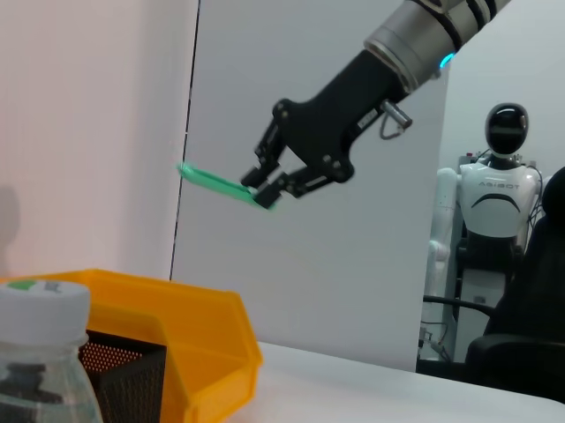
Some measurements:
Query: Which is more close to camera, the spot at (85, 100) or the pale wall seen at (353, 265)?
Result: spot at (85, 100)
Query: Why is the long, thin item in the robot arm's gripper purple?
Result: It isn't purple; the long, thin item in the gripper is green.
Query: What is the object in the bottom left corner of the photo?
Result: It is a clear bottle with a white cap.
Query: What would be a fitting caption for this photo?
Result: A robot arm holds up a thin green object above a white table, with a humanoid robot standing in the background.
Query: Guess how far the spot at (318, 24) is from the lens. Report lengths in centimetres. Digits only.
Result: 79.9
Query: Please verify whether the lens is less than 100 cm from the spot at (532, 158). (yes/no)
Result: No.
